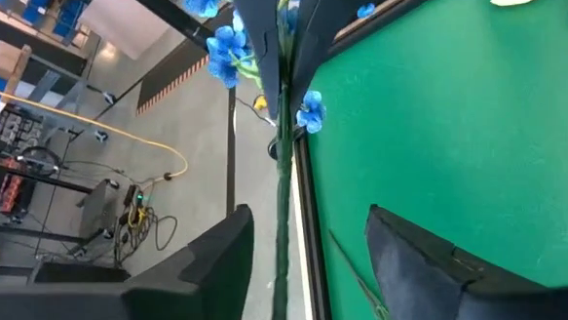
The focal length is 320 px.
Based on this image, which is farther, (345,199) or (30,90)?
(30,90)

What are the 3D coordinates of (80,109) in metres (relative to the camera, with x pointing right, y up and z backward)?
(-2.792, 0.688, -4.285)

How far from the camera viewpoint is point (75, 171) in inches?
148.08

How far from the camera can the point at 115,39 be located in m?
3.59

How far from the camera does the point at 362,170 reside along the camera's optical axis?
460 mm

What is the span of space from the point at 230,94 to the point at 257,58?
7.359ft

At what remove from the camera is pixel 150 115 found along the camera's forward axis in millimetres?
3076

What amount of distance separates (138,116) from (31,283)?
5.947ft

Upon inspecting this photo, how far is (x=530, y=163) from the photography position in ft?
1.10

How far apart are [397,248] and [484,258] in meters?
0.32

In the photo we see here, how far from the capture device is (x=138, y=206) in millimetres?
2599

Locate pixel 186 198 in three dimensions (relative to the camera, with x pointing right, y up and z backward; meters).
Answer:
(-0.689, -0.272, -2.223)

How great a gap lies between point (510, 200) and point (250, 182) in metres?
1.59

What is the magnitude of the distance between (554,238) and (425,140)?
0.561 feet

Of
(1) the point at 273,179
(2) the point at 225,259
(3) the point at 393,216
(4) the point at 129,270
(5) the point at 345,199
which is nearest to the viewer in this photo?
(2) the point at 225,259

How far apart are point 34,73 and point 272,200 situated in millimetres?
3320

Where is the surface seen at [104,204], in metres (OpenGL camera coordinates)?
(-1.657, -0.410, -2.886)

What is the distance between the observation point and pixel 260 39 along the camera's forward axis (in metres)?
0.15

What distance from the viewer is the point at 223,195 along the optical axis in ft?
6.49

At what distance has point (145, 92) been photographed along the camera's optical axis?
132.34 inches

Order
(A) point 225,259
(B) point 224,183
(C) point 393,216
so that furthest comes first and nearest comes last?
(B) point 224,183
(C) point 393,216
(A) point 225,259

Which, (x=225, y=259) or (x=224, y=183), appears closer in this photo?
(x=225, y=259)
